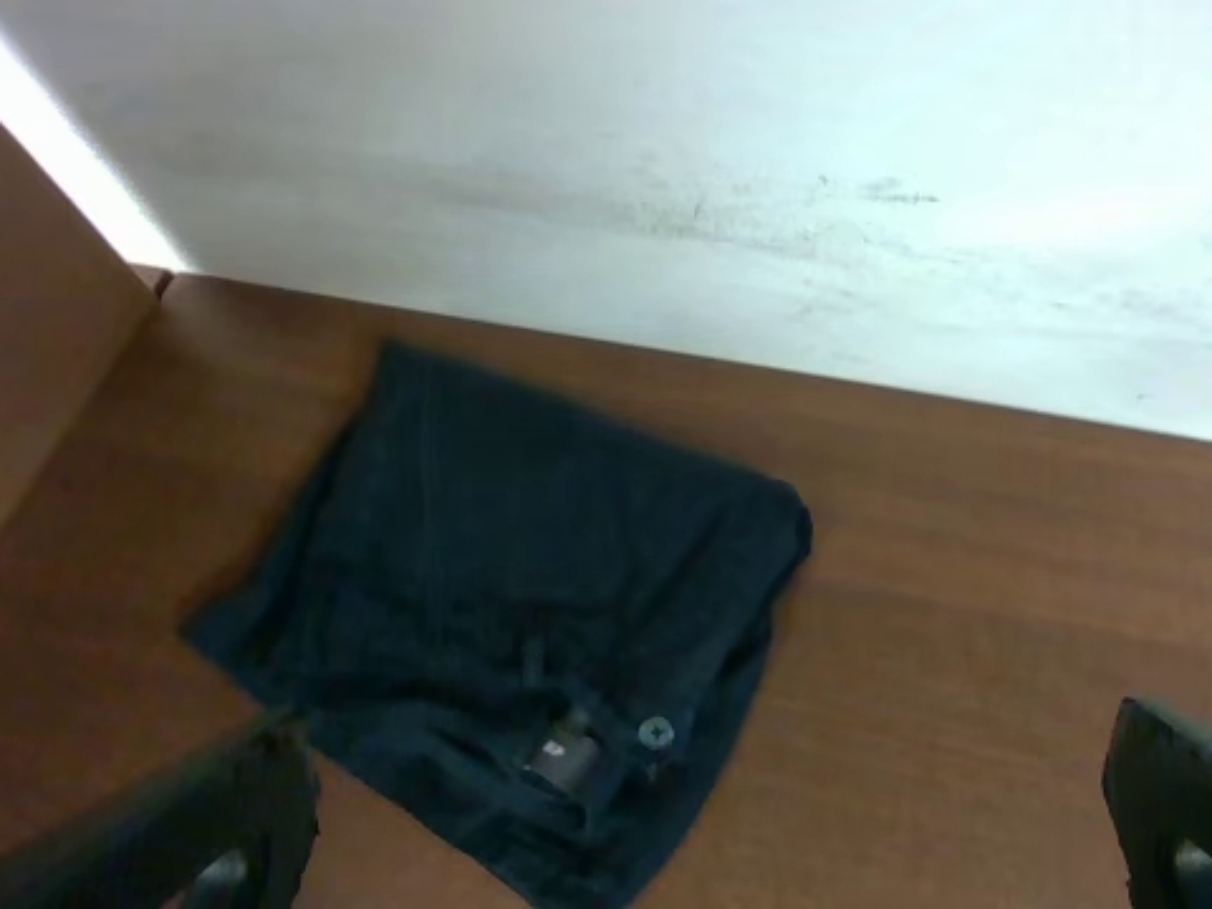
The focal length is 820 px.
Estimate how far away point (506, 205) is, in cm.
49.3
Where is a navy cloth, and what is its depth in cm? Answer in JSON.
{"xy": [526, 566], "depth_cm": 47.1}
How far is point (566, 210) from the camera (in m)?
0.487
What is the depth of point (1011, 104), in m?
0.371
